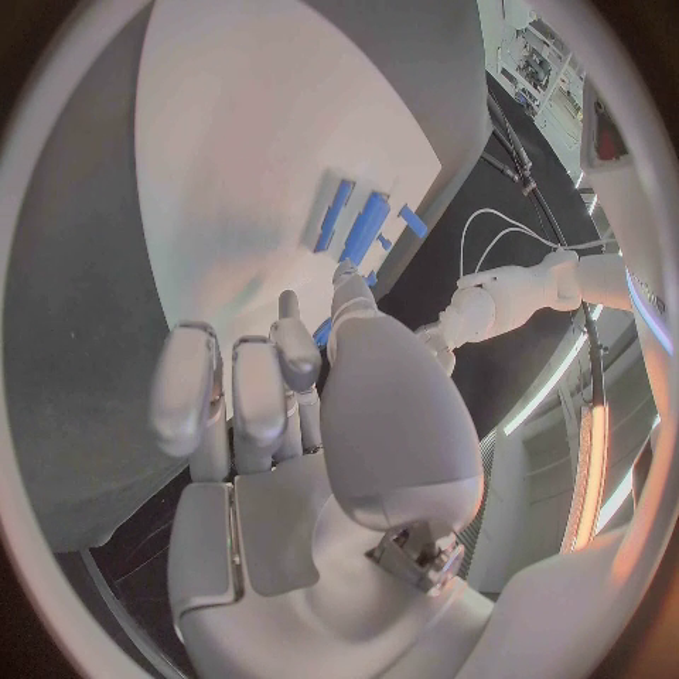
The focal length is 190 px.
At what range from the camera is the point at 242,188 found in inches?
3.05

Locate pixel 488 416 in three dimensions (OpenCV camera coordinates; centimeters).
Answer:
(84.6, 33.8, 79.2)

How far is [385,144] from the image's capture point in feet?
0.407

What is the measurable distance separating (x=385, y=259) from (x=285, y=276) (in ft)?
0.961

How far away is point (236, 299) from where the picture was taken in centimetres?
13.0

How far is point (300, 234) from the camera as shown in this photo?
136 millimetres

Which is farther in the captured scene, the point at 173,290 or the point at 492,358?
the point at 492,358

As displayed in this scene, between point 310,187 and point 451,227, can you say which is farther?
point 451,227

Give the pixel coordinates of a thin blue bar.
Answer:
(335, 212)

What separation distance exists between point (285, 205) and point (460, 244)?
2.373 feet

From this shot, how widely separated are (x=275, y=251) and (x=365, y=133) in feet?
0.312

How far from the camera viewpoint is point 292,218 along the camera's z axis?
0.118 metres

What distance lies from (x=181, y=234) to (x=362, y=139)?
124 millimetres

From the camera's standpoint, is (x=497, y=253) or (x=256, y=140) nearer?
(x=256, y=140)

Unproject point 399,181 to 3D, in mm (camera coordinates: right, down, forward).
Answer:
(78, -146, 184)

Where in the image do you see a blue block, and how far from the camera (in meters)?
(365, 228), 0.153 meters

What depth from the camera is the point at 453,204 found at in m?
0.538

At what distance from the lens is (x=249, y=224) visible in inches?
3.78

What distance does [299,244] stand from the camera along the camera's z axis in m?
0.143
